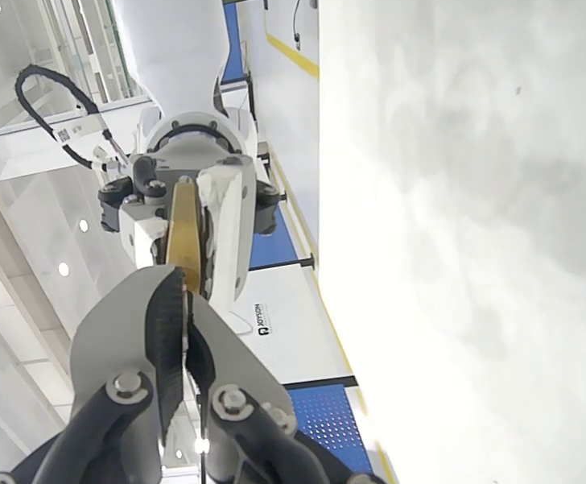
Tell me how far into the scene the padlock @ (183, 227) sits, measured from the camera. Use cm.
Somewhere near 12.8 cm.

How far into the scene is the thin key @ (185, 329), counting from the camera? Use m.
0.113 m or so.

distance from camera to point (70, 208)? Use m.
Close to 4.833 m.

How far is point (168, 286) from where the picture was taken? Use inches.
I'd say 4.4 in.

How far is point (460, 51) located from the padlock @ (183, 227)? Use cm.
Somewhere around 26.0 cm.

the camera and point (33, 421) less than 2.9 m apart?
Nope.

